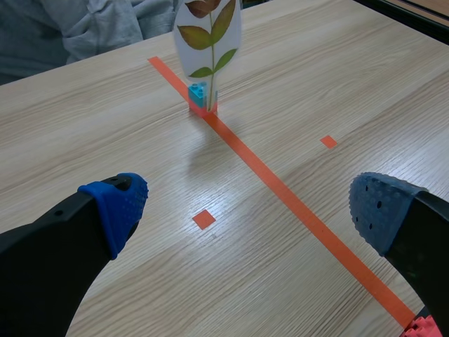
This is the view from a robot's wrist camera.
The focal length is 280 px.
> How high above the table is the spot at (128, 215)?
20cm.
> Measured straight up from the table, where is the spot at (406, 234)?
22cm.
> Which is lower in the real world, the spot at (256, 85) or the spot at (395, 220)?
The spot at (256, 85).
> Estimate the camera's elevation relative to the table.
30cm.
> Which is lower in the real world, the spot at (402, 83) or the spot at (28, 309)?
The spot at (402, 83).
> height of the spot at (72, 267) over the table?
22cm.
